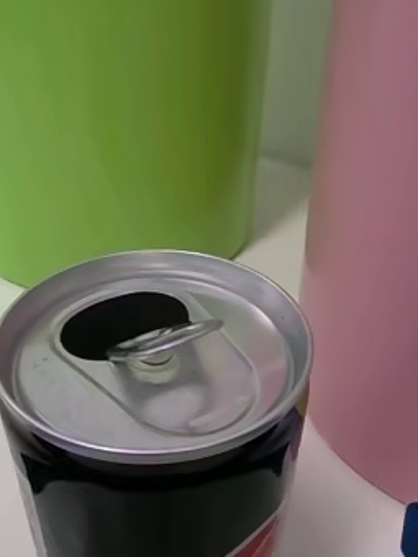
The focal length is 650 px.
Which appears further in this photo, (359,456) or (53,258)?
(53,258)

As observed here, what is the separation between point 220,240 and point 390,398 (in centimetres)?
13.1

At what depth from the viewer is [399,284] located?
0.560ft

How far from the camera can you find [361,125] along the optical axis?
0.545ft

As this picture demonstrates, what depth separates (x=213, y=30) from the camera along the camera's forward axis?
23.9cm

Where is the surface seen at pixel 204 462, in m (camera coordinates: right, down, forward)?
(-0.001, 0.026, 0.088)

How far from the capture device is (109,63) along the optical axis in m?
0.229

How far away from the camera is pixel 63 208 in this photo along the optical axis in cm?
25.9

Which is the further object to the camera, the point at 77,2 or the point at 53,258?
the point at 53,258

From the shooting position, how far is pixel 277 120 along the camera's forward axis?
0.410m

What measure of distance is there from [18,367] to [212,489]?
36 mm

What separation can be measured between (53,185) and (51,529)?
0.573 feet

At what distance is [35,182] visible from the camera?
0.255 meters

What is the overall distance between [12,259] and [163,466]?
0.215m

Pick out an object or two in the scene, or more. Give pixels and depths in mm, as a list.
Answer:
- can (156, 507): 90 mm

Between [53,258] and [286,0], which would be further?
[286,0]

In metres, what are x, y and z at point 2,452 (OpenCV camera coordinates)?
(-0.070, 0.059, 0.210)

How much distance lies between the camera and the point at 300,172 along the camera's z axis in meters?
0.399
